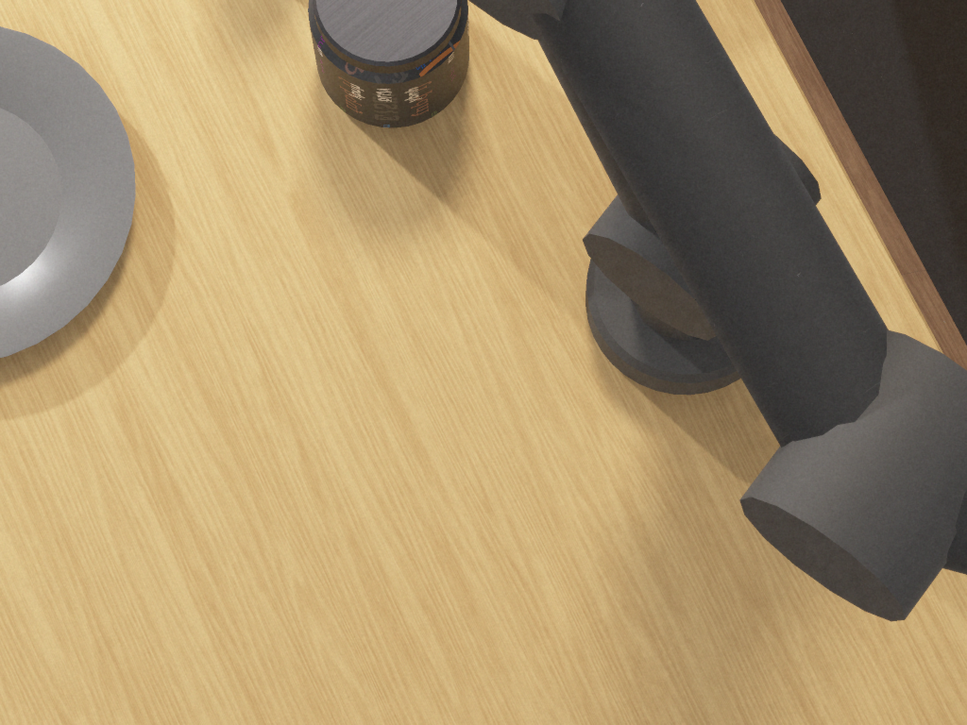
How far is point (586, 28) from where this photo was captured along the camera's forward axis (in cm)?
122.1

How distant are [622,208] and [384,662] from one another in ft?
0.991

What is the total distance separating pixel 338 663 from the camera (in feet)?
5.239

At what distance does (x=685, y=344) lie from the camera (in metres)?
1.605

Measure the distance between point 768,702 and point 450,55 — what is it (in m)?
0.397

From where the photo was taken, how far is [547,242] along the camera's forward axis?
5.436ft

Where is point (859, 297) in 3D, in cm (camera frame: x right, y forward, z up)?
(15.9, 122.1, 2.7)

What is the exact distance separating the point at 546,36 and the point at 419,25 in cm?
34.9

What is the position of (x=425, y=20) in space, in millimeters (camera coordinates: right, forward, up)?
(-32, 1585, 187)

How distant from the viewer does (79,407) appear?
1634 millimetres

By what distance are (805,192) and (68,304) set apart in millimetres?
550

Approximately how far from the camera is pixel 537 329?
1644 mm

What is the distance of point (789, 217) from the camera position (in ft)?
3.985

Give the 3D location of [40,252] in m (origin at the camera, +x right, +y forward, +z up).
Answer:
(-0.253, 1.653, 0.063)

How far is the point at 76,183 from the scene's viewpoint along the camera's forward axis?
1.659m

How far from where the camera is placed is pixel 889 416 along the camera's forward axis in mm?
1198

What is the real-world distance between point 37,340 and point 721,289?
540 mm

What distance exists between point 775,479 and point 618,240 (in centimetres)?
27.6
